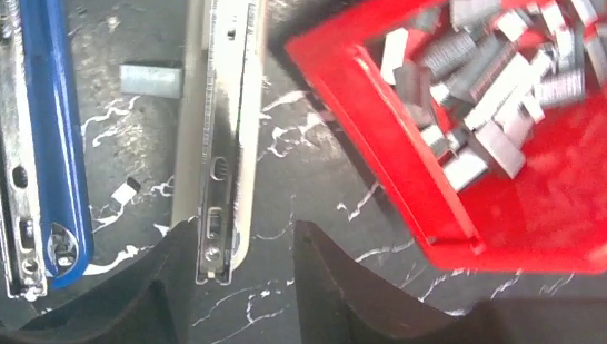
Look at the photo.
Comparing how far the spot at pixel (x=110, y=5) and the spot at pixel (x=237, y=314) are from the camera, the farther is the spot at pixel (x=237, y=314).
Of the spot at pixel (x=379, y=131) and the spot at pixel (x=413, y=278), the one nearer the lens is the spot at pixel (x=379, y=131).
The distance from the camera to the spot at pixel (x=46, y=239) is 188 mm.
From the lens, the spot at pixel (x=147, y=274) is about 96 mm away.
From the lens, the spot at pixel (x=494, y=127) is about 222 mm away.
